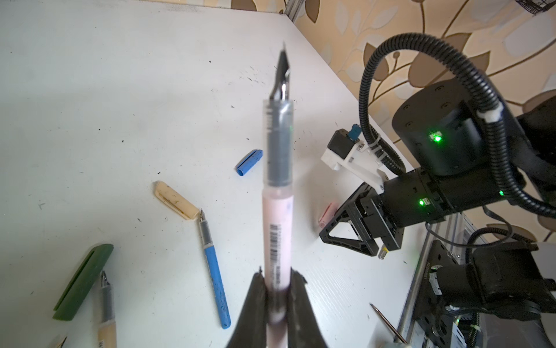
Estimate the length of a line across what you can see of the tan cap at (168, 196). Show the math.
Physical size: about 6.0 cm
Edge pixels: (154, 186), (196, 217)
Size in pixels = sqrt((196 - 154)^2 + (217 - 186)^2) = 52 px
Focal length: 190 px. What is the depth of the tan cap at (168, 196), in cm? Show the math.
Depth = focal length * physical size / size in pixels = 190 * 6.0 / 52 = 21.9 cm
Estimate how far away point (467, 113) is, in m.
0.144
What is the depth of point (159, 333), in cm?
18.4
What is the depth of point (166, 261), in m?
0.211
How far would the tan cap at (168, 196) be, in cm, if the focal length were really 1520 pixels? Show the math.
Depth = focal length * physical size / size in pixels = 1520 * 6.0 / 52 = 175.4 cm
